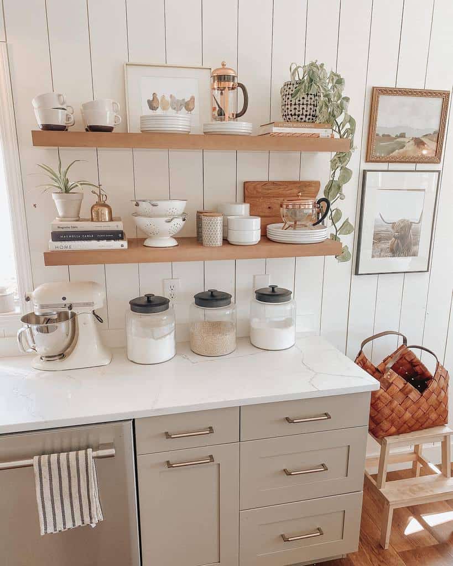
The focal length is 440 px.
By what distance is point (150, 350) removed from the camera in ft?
5.82

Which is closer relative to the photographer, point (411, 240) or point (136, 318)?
point (136, 318)

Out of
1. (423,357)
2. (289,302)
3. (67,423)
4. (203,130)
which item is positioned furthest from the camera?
(423,357)

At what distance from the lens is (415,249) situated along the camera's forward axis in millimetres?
2197

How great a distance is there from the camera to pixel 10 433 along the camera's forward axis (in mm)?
1398

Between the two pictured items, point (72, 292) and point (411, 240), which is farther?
point (411, 240)

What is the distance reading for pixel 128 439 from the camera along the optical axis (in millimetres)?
1466

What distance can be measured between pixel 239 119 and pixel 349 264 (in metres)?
0.86

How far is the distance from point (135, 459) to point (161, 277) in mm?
784

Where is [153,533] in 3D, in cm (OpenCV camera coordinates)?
(-26, 90, 158)

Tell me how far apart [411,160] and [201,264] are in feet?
3.64

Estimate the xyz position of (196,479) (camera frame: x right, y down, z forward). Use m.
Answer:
(-0.11, 0.70, 1.57)

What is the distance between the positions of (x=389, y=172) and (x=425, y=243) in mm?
419

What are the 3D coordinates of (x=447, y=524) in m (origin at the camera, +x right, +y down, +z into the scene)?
(1.06, 1.16, 2.11)

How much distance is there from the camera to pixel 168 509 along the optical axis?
1.57 m

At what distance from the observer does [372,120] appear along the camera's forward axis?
1.98m

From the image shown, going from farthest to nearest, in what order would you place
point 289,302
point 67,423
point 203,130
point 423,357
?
point 423,357 > point 289,302 > point 203,130 > point 67,423

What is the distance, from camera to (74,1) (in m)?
1.66

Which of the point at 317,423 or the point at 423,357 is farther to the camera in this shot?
the point at 423,357

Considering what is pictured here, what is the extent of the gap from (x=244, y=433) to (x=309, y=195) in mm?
1073

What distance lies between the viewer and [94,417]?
4.70 ft

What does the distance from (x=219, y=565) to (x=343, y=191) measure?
1660 millimetres

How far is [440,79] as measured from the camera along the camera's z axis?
2.03m
